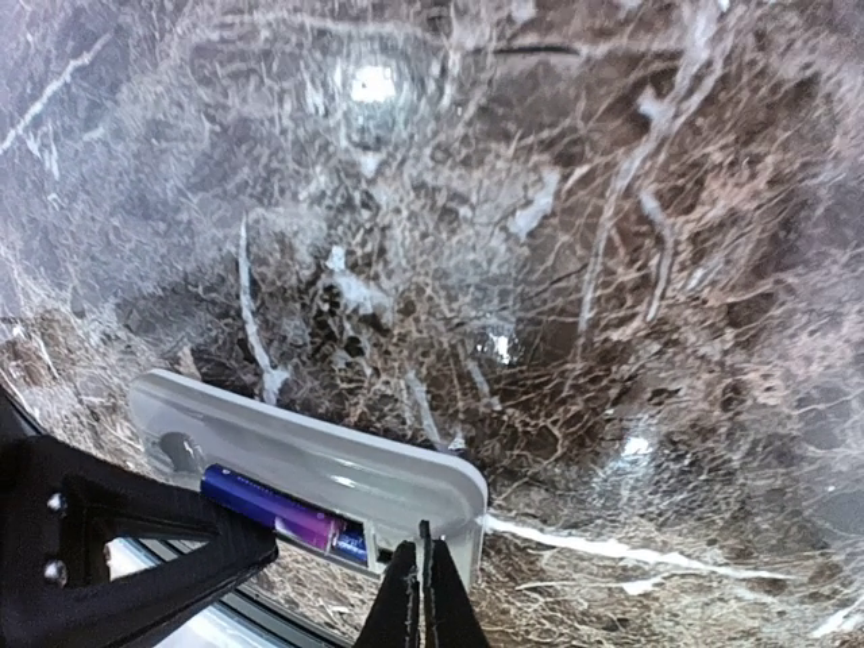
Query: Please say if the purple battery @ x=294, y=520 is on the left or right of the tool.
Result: left
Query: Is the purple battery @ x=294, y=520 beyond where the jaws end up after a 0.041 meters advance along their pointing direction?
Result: no
